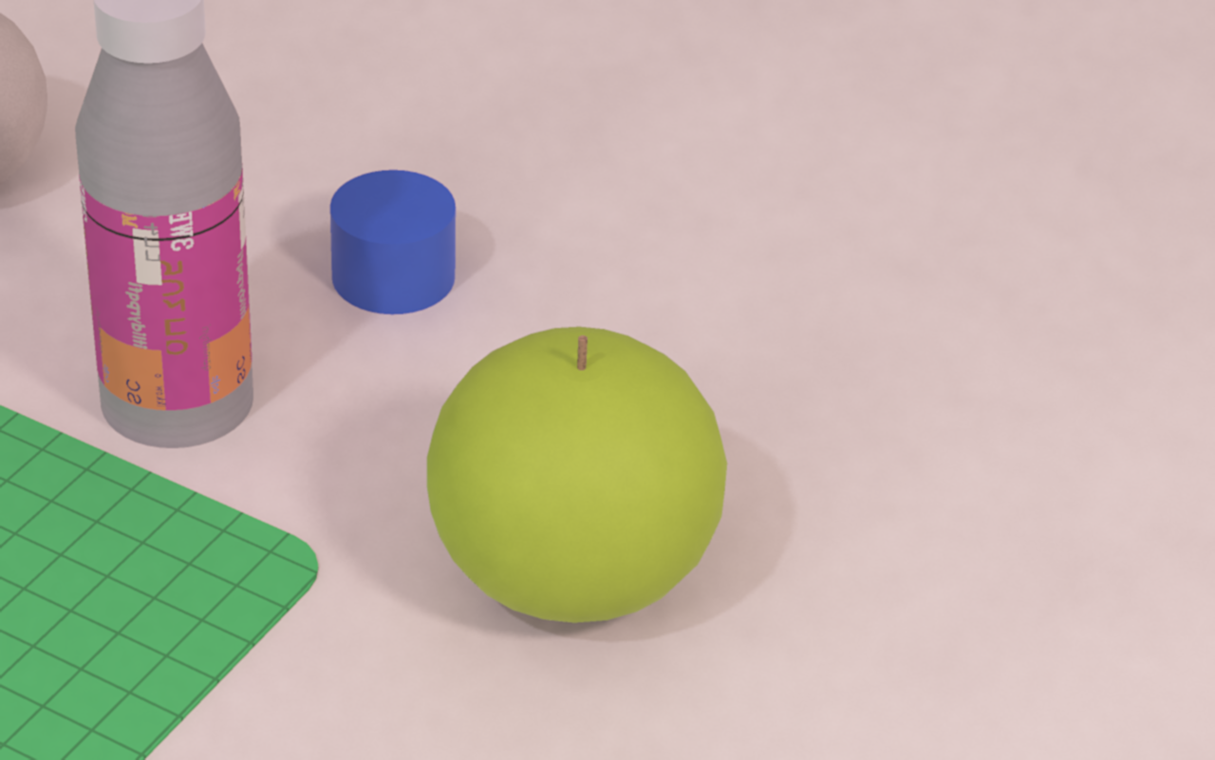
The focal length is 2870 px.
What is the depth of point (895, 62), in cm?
104.0
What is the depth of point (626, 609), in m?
0.788
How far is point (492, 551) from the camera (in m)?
0.773
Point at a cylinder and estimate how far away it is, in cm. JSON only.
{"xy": [393, 241], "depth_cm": 89.8}
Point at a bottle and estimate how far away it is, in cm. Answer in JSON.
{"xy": [164, 228], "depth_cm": 80.9}
